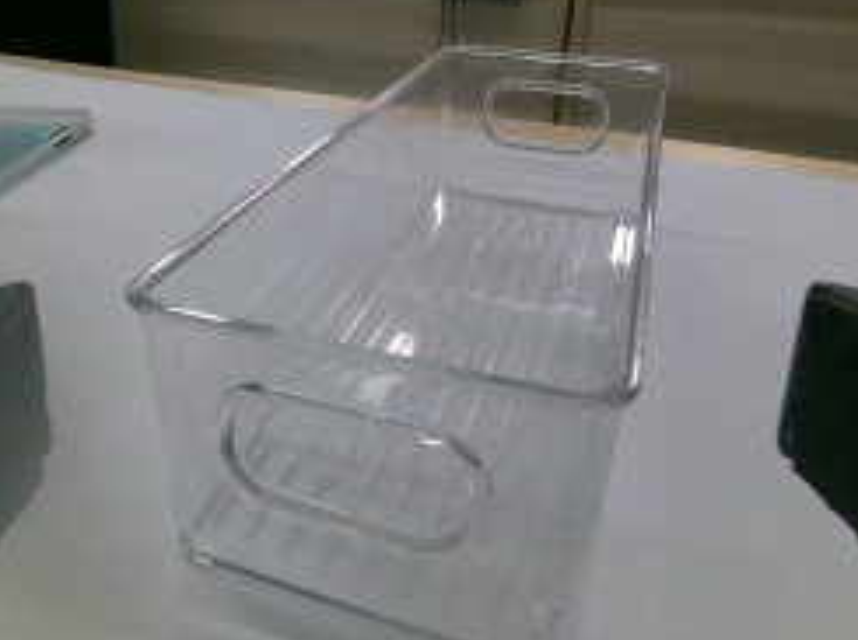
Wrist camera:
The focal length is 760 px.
- Can you tell whether the box near x=397, y=316 is broader than 1.8 inches?
- Yep
